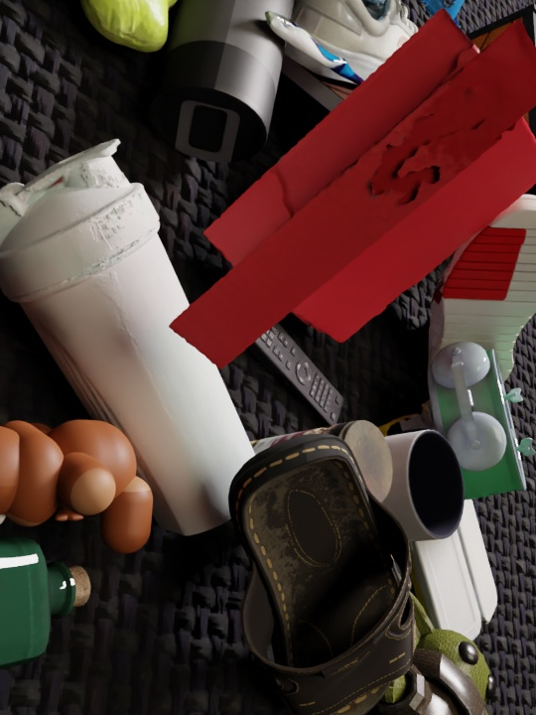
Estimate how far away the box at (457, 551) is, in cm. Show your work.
Edge pixels: (400, 418), (475, 638)
True size ≈ 20.8 cm
Size in pixels = √((475 − 400)² + (638 − 418)²) = 232 px
Focal length ≈ 910 px
Depth = focal length × true size / size in pixels = 910 × 20.8 / 232 = 81.6 cm
